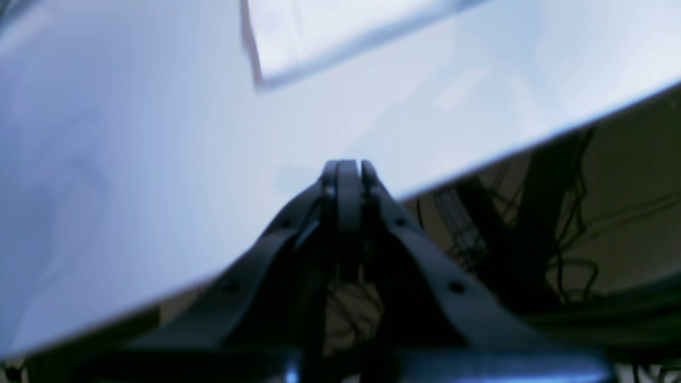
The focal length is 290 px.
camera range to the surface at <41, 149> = 9 inches
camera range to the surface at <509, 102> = 6 inches
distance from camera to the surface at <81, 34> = 11 inches
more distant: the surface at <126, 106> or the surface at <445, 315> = The surface at <126, 106>
